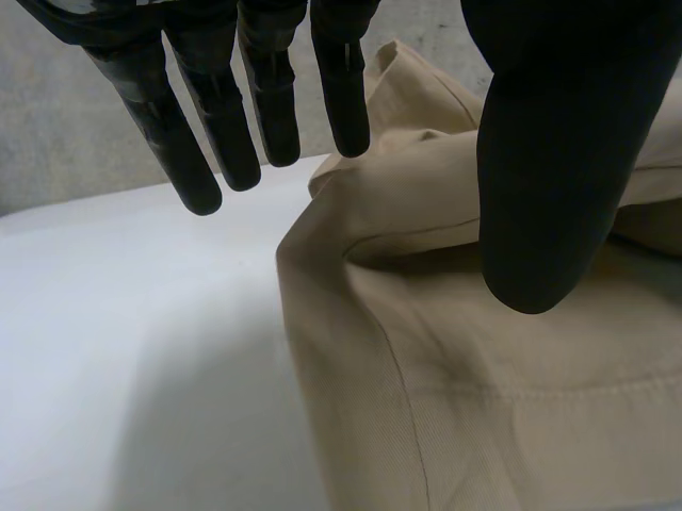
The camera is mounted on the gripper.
Operator: Is the distance from the camera to point (x=58, y=245) smaller than the distance from the camera to point (x=475, y=80)? (Y/N)
Robot: Y
Operator: What's the range from the camera to point (x=79, y=148)? A rough figure will do.
Robot: 59 cm
Operator: What distance is point (x=25, y=17) from the camera at? A rough figure will do.
Robot: 52 cm
